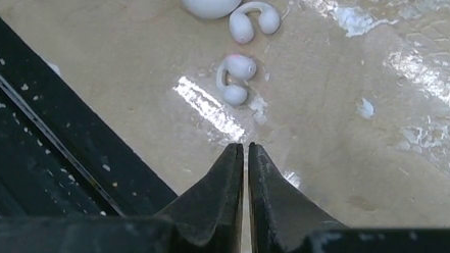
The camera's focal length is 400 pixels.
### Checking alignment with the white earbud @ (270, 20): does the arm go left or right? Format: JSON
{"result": "right"}

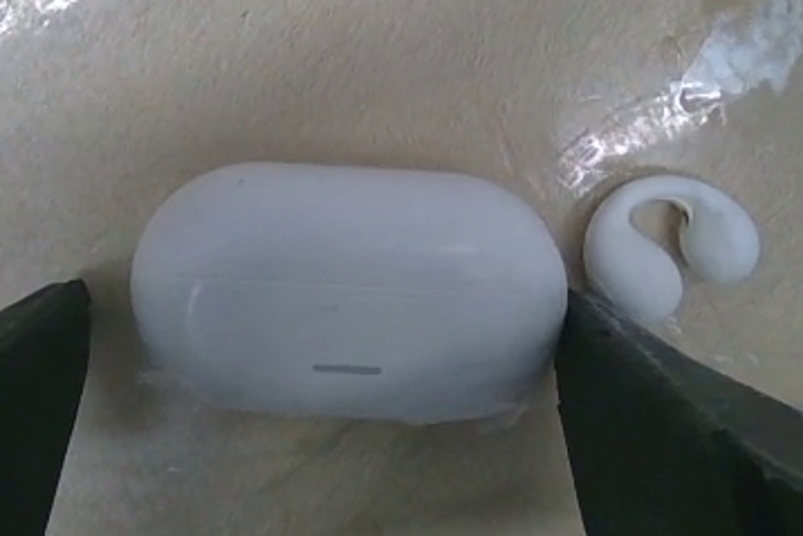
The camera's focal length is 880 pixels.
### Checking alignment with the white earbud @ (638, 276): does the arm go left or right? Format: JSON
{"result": "right"}

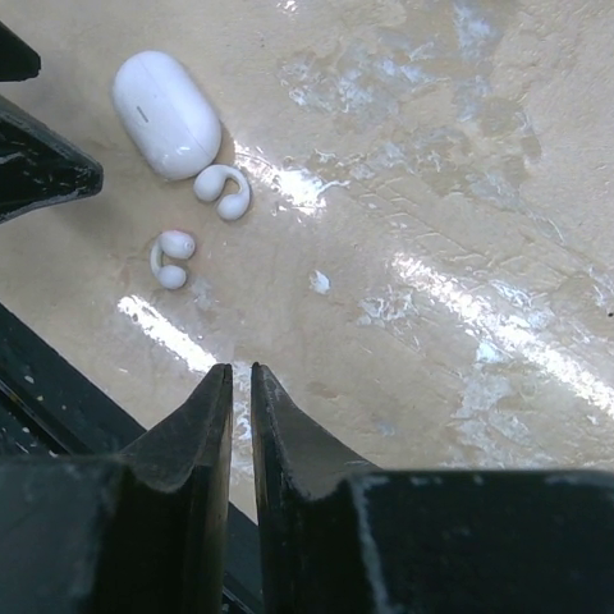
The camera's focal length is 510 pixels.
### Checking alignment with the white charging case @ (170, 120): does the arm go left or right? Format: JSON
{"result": "left"}

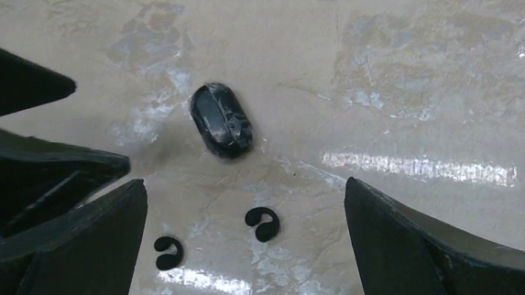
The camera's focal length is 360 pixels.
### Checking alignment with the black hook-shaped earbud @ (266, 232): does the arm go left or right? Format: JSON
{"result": "right"}

